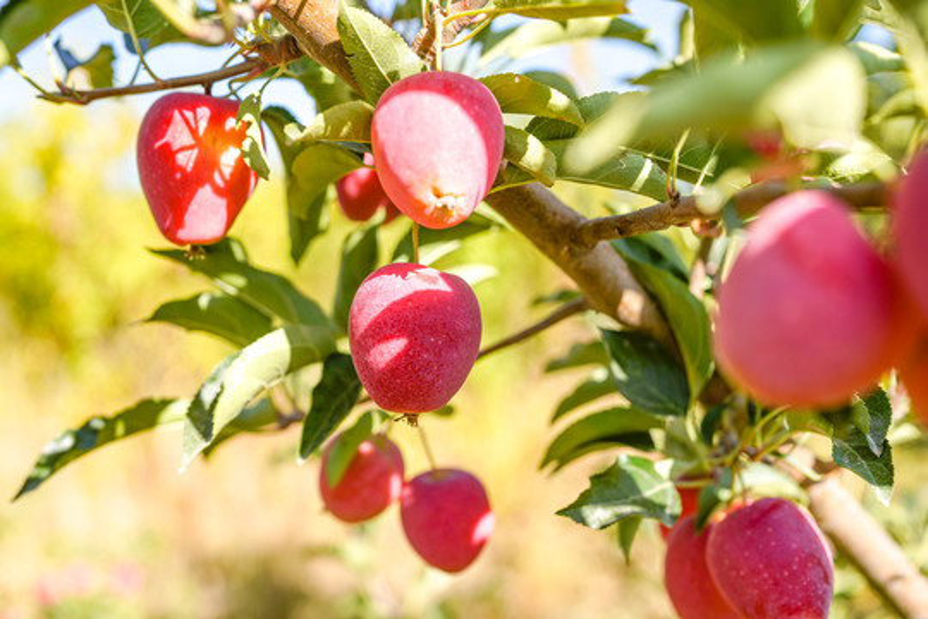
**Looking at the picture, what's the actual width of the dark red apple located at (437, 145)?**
5 centimetres

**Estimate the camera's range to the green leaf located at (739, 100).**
24 centimetres

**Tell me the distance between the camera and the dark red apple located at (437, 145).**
36 centimetres

